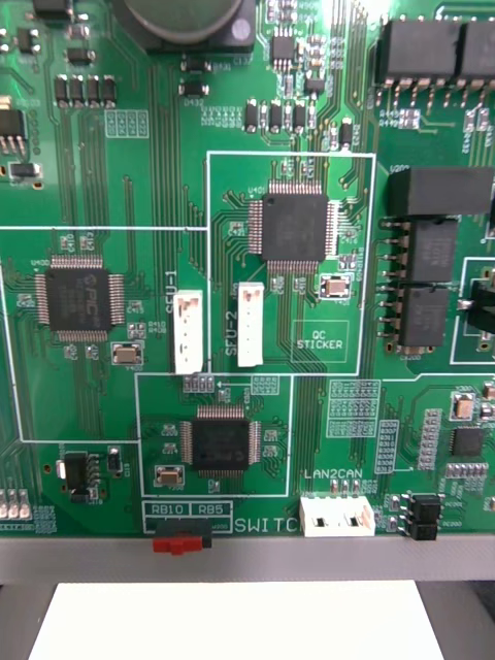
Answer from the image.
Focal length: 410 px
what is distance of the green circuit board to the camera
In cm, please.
6
